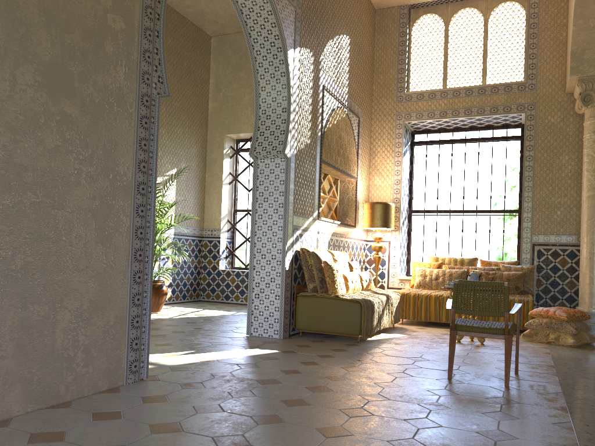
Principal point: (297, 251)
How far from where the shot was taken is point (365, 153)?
13.0m

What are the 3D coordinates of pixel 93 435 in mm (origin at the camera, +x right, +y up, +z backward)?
(-1527, -1377, -3857)

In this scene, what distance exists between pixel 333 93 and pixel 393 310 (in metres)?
4.65

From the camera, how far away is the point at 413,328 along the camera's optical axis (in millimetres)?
10951

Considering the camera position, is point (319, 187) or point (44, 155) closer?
point (44, 155)

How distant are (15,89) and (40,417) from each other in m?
2.66

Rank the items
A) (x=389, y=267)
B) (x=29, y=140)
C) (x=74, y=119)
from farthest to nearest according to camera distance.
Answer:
1. (x=389, y=267)
2. (x=74, y=119)
3. (x=29, y=140)

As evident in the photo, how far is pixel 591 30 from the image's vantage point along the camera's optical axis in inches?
403

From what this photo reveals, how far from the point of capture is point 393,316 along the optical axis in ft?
34.4

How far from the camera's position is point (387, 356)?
7598 mm

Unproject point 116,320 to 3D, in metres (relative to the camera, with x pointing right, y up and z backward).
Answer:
(-1.83, -0.70, -5.21)

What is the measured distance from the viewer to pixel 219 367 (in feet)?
20.9

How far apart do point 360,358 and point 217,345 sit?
2.22 m

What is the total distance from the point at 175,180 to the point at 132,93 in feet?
29.4

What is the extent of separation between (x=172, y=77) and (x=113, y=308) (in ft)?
33.8

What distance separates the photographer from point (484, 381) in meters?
6.18

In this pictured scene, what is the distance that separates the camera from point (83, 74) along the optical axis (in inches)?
186

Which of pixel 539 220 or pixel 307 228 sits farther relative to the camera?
pixel 539 220

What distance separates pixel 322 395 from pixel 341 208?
7297 millimetres

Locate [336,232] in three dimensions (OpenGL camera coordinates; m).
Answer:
(0.85, 0.42, -11.19)

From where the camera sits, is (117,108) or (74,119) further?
(117,108)

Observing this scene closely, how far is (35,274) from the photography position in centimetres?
433

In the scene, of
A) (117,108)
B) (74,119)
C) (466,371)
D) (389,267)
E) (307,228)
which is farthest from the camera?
(389,267)
